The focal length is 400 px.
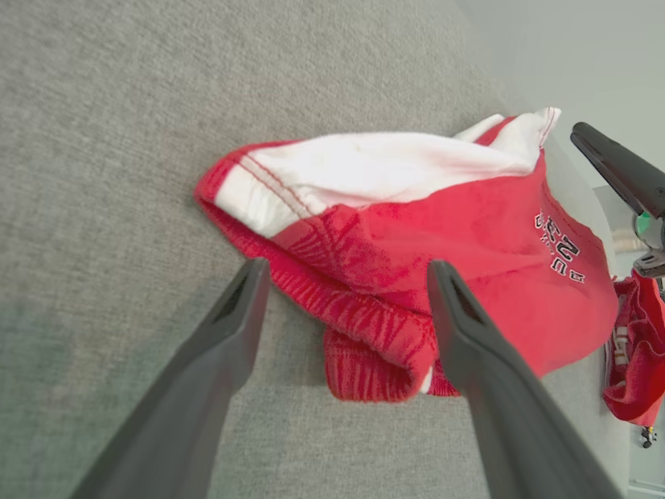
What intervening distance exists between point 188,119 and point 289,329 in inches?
3.03

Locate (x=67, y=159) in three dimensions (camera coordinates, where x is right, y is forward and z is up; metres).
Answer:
(-0.067, 0.098, 0.023)

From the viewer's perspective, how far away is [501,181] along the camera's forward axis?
212mm

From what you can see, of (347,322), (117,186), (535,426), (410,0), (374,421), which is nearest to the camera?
(535,426)

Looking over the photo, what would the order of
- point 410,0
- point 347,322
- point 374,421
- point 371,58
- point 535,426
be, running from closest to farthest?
point 535,426 < point 347,322 < point 374,421 < point 371,58 < point 410,0

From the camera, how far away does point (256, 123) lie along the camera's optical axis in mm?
139

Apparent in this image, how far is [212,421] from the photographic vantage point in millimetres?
71

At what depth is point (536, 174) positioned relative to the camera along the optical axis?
24.6 centimetres

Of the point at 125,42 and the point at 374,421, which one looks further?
the point at 374,421

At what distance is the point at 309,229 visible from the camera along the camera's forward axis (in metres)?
0.121

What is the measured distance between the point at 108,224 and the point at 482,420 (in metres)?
0.101

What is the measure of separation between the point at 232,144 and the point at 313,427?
0.105 meters

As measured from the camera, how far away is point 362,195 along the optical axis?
139 millimetres

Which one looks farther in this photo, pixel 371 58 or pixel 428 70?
pixel 428 70

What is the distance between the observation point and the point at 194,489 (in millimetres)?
64

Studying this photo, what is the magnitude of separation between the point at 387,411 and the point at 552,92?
78.8 cm

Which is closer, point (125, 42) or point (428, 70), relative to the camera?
point (125, 42)

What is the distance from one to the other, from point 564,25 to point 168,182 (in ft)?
2.371

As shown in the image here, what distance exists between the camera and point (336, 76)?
17.2cm

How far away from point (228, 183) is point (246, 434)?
3.11 inches

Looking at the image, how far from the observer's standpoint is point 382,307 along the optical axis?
5.04 inches

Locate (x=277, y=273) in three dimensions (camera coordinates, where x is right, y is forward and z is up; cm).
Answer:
(-1.8, 13.0, -0.8)

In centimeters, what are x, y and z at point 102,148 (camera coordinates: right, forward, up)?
(-6.2, 10.4, 2.7)
